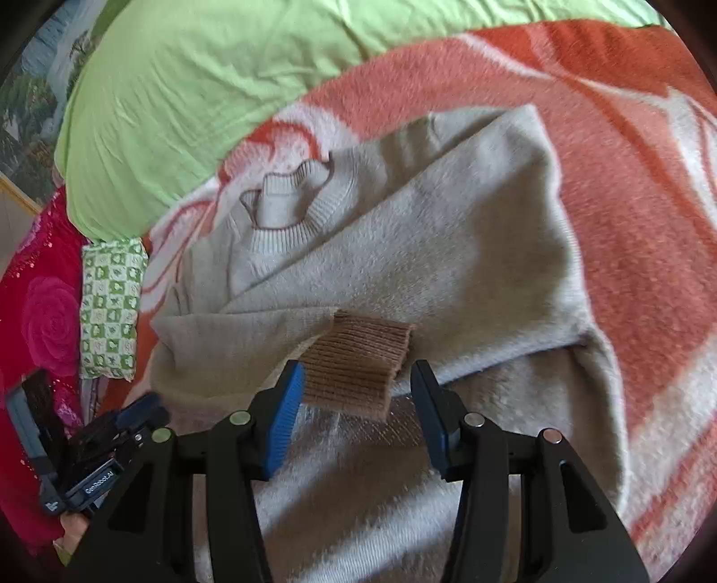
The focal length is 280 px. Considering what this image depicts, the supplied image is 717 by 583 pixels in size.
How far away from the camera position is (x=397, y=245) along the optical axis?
193mm

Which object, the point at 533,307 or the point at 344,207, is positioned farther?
the point at 344,207

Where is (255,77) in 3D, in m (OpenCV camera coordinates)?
(-0.120, -0.261, 0.236)

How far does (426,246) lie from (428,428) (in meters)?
0.13

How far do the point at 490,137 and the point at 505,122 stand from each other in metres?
0.02

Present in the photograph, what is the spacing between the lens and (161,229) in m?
0.46

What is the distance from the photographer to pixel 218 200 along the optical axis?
0.38m

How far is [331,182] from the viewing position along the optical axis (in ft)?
0.79

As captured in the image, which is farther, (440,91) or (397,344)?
(440,91)

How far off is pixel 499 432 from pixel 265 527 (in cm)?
20.8

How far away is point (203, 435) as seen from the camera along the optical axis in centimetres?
7.0

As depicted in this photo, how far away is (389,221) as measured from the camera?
19.5 cm

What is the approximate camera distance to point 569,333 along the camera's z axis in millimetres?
102

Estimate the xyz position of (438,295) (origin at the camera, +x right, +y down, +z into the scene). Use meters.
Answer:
(0.051, -0.001, 0.167)

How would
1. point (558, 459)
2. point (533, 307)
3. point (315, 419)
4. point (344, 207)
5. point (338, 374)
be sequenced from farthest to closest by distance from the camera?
point (344, 207) > point (315, 419) > point (338, 374) > point (533, 307) > point (558, 459)

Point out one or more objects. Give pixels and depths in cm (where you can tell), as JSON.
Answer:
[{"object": "orange blanket", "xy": [627, 180]}, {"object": "brown cuff", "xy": [359, 363], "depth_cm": 14.6}]

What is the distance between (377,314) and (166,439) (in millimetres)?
150

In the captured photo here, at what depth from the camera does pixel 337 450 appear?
163 millimetres
